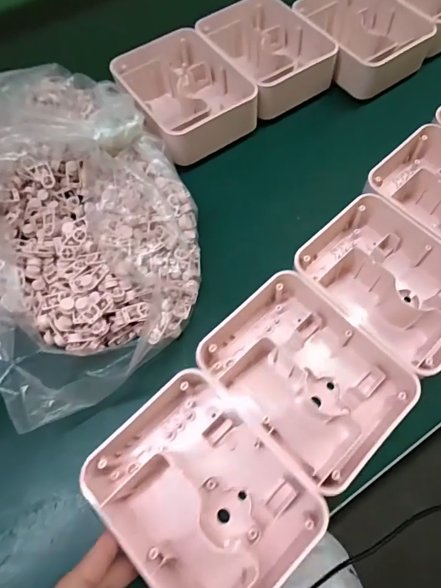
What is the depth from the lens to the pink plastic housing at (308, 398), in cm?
26.9
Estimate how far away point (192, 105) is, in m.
0.35
